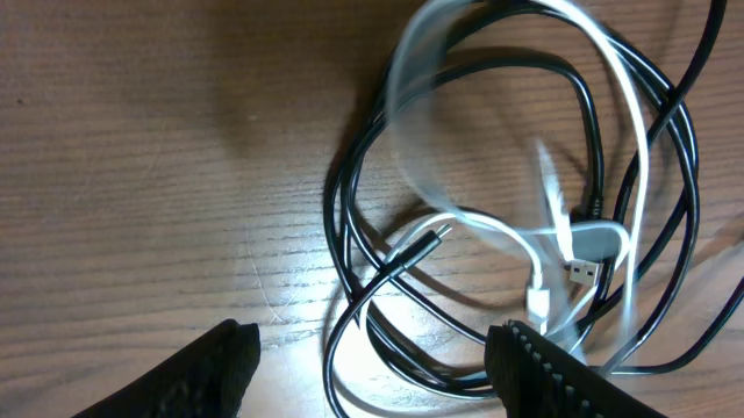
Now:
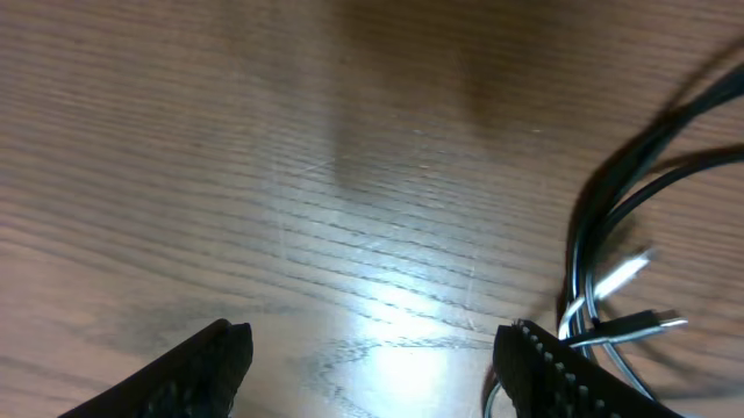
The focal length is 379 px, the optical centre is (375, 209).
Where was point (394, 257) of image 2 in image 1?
[173, 281]
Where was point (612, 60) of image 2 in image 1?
[290, 31]
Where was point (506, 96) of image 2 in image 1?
[206, 93]
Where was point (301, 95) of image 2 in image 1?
out of view
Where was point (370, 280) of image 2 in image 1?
[161, 311]
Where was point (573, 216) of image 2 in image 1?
[326, 186]
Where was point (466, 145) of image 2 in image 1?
[191, 151]
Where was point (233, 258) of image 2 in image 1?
[1, 341]
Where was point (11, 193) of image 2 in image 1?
out of view
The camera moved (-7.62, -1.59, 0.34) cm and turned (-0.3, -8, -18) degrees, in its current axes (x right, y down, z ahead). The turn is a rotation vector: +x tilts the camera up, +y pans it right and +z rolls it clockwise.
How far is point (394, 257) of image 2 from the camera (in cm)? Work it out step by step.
In image 1: (173, 281)
Lens distortion: small
Without the rotation = (173, 281) rotated by (0.3, 8, 18) degrees = (225, 221)
Shift in x = 225 - 394 = -169 px
Pixels from centre = 225 - 375 = -150 px
Depth = (focal length * move right - pixels from centre * move ahead) / shift = (379 * (-7.62) - (-150) * 0.34) / (-169) = (-2887.98 - (-51)) / (-169) = -2836.98 / (-169) = 16.8 cm
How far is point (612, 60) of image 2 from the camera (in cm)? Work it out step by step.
In image 1: (290, 31)
Lens distortion: small
Without the rotation = (290, 31) rotated by (0.3, 8, 18) degrees = (402, 21)
Shift in x = 402 - 612 = -210 px
Pixels from centre = 402 - 375 = 27 px
Depth = (focal length * move right - pixels from centre * move ahead) / shift = (379 * (-7.62) - 27 * 0.34) / (-210) = (-2887.98 - 9.18) / (-210) = -2897.16 / (-210) = 13.8 cm
